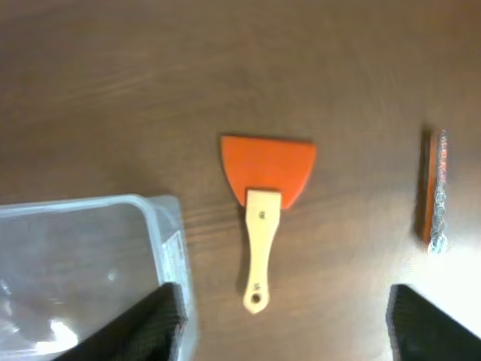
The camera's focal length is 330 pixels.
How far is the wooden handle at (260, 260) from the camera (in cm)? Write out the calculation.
Real span ~ 13.2 cm
Edges: (258, 312), (264, 192)
Apparent span = sqrt((264 - 258)**2 + (312 - 192)**2) = 120 px
Distance = focal length * real span / apparent span = 330 * 13.2 / 120 = 36.3 cm
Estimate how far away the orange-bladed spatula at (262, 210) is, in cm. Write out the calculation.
Real span ~ 18.9 cm
Edges: (254, 313), (269, 139)
Apparent span = sqrt((269 - 254)**2 + (313 - 139)**2) = 175 px
Distance = focal length * real span / apparent span = 330 * 18.9 / 175 = 35.6 cm
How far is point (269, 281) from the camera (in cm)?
35.4
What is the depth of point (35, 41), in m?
0.339
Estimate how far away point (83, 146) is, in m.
0.346
